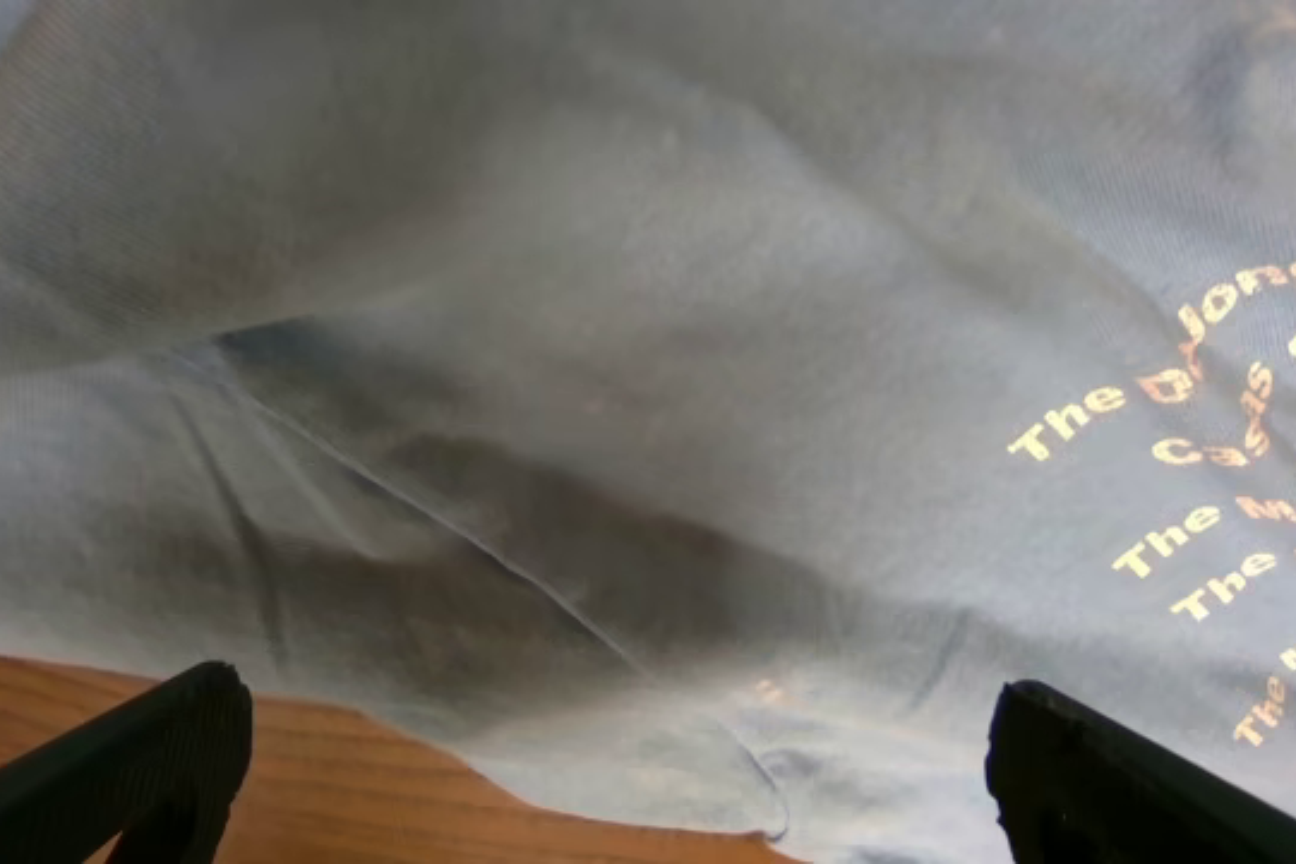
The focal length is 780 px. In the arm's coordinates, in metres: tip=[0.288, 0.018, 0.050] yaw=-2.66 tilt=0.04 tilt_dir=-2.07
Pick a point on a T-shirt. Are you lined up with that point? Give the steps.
T-shirt: at (651, 382)
Where the gripper would land: (608, 479)
Gap right in the image ≈ 0.008 m
Gap up in the image ≈ 0.020 m
Image right, in the arm's axes = (cos(yaw), sin(yaw)) = (cos(-2.66), sin(-2.66)) = (-0.886, -0.463)
Image up, in the arm's axes = (-sin(yaw), cos(yaw)) = (0.463, -0.886)
Move = gap right × image right + gap up × image up = 0.008 × (-0.886, -0.463) + 0.020 × (0.463, -0.886) = (0.002, -0.021) m
Target = tip + move = (0.288, 0.018) + (0.002, -0.021) = (0.290, -0.003) m
Length of the move = √(0.002² + (-0.021)²) = 0.021 m
Lined up (within 0.02 m)? 0.021 ≥ 0.02, so no
